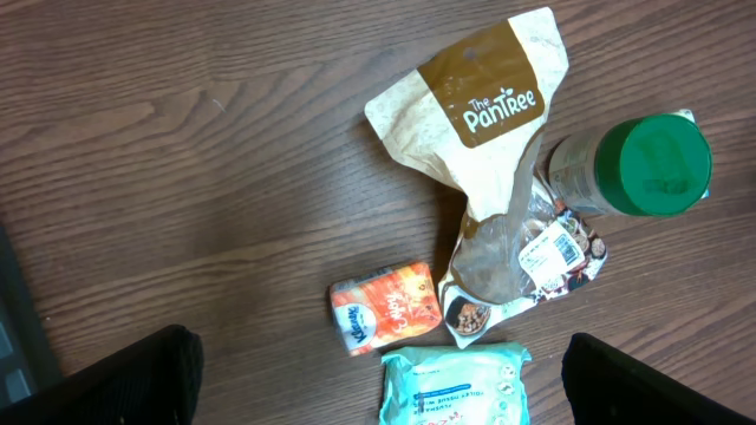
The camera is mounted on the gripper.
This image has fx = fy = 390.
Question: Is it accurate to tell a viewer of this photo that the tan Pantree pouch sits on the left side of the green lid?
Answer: Yes.

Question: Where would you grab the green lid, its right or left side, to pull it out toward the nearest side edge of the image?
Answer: Right.

